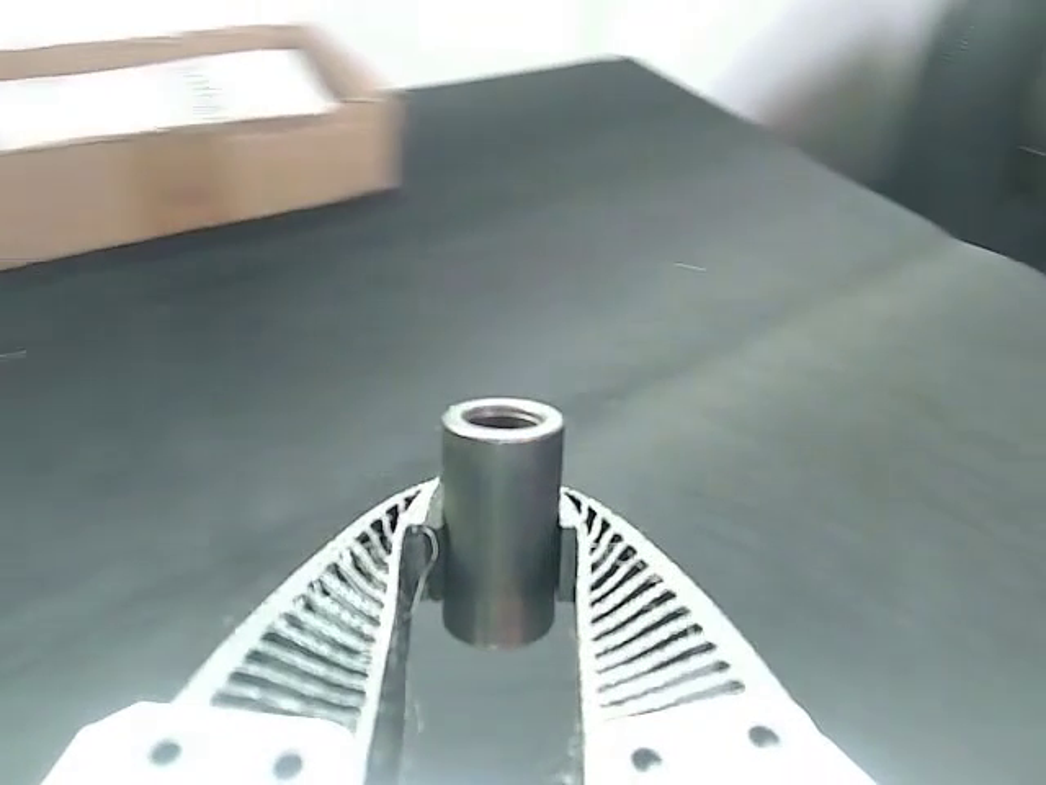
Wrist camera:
From this photo, how wide is the dark grey cylindrical metal sleeve? No need to be exact. Answer in a sentence.
My estimate is 2 centimetres.
The box and the dark grey cylindrical metal sleeve: which one is nearer to the camera? Tell me briefly.
Should be the dark grey cylindrical metal sleeve.
How far is the box @ (x=125, y=183) away from the dark grey cylindrical metal sleeve @ (x=502, y=442)? No need to be exact. Tell me briefly.
About 34 centimetres, straight-line.
